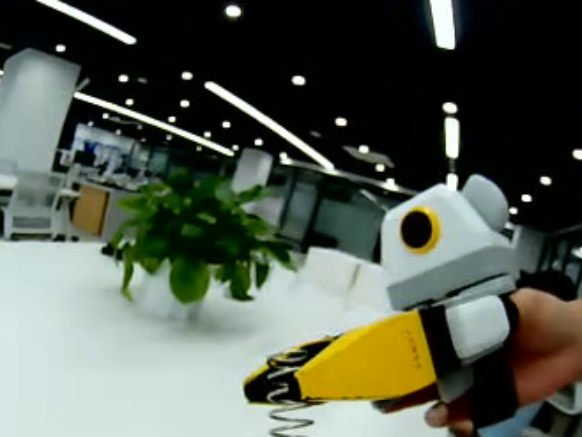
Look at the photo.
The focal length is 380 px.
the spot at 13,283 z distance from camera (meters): 0.614
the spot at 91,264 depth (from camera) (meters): 0.932
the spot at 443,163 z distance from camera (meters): 5.669
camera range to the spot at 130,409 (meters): 0.376
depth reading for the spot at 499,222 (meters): 0.212
